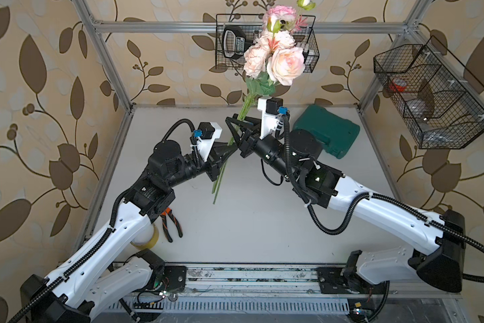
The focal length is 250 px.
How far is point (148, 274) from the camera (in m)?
0.627
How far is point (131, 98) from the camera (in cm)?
124.0
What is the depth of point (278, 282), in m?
0.758
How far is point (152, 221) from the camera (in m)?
0.518
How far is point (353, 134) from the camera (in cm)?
107.2
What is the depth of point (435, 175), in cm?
83.6
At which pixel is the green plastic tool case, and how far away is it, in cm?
(344, 133), 105.1 cm
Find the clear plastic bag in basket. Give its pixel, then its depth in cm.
(417, 108), 81.1 cm
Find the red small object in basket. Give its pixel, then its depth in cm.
(392, 86), 83.4 cm
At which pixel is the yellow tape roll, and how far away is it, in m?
(152, 243), 0.805 m
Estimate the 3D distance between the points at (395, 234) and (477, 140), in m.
0.454
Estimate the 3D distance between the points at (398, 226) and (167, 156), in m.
0.447
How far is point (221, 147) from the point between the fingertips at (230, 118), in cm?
7.8
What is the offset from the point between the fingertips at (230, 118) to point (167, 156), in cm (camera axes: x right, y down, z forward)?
-13.0, 8.4, -11.7
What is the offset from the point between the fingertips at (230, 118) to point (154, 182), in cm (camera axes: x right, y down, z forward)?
-17.5, 15.0, -5.6
